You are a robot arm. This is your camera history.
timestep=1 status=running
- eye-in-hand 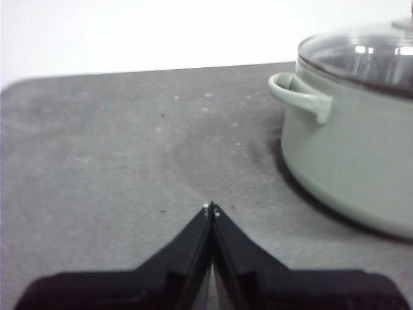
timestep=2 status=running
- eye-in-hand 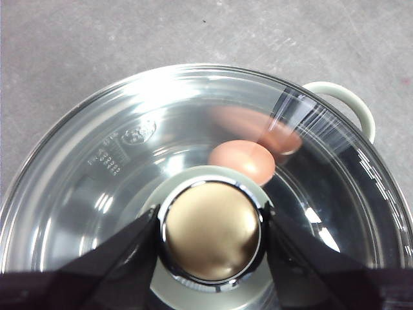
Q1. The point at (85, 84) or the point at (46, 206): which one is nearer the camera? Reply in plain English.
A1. Of the point at (85, 84) and the point at (46, 206), the shallower in depth is the point at (46, 206).

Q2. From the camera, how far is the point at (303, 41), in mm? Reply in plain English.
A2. Judging by eye, the point at (303, 41) is 397 millimeters from the camera.

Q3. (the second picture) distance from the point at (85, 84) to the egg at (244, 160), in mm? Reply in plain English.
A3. distance from the point at (85, 84) to the egg at (244, 160) is roughly 258 millimeters

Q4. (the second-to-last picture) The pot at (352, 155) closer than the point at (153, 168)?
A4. yes

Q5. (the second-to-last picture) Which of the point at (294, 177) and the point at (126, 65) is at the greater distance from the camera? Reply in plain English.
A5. Comparing the point at (126, 65) and the point at (294, 177), the more distant object is the point at (126, 65).

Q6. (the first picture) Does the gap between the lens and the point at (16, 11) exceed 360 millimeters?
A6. yes

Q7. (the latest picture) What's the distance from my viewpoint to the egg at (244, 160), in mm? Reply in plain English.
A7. The egg at (244, 160) appears at a camera distance of 196 millimeters.

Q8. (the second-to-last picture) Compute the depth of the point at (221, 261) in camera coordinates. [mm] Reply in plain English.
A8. The point at (221, 261) is at a depth of 97 millimeters.

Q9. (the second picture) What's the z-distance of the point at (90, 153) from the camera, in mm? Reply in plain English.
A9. In camera coordinates, the point at (90, 153) has a depth of 193 millimeters.

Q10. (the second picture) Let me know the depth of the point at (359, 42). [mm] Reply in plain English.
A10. Measured from the camera, the point at (359, 42) is 401 millimeters away.

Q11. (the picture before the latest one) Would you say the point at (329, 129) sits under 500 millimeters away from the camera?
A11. yes

